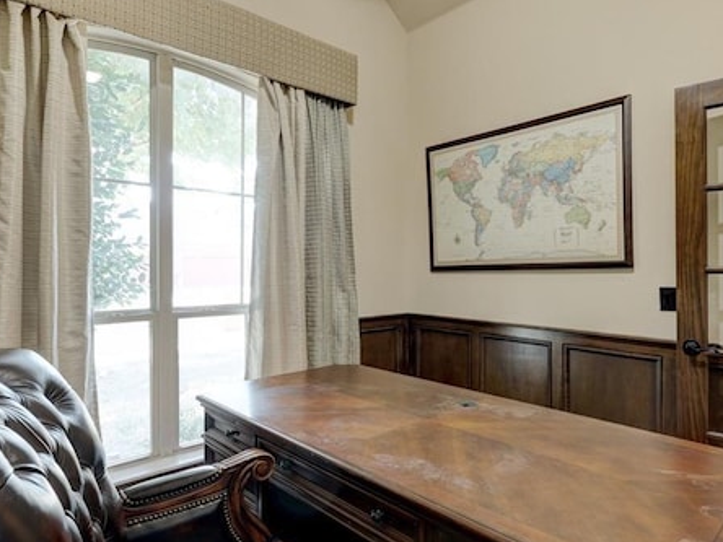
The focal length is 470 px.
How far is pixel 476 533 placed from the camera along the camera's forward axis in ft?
3.03

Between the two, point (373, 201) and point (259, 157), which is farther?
point (373, 201)

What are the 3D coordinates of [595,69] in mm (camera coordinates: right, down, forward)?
(1238, -1070, 2468)

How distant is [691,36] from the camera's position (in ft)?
7.02

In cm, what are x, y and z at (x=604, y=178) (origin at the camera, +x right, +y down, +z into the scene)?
(126, -48, 242)

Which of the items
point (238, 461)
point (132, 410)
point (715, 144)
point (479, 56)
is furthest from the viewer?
point (479, 56)

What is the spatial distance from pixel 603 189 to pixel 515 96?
2.67 feet

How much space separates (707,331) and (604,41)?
1.53 meters

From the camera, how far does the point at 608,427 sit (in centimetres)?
144

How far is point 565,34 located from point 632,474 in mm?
2369

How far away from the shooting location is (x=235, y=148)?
2.74m

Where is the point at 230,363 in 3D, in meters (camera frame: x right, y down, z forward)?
(-0.75, 0.53, 2.74)

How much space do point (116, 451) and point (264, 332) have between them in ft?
2.96

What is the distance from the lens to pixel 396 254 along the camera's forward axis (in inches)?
136

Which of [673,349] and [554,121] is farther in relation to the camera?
[554,121]

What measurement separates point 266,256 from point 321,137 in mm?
823

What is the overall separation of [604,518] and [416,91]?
3.10 m

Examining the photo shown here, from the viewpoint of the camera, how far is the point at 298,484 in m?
1.45

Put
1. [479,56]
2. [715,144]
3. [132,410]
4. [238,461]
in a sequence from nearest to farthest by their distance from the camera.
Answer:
[238,461] → [715,144] → [132,410] → [479,56]

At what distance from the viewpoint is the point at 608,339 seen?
2416 mm

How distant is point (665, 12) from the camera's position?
222 cm

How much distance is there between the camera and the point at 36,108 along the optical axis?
197cm

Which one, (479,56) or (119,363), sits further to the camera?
(479,56)
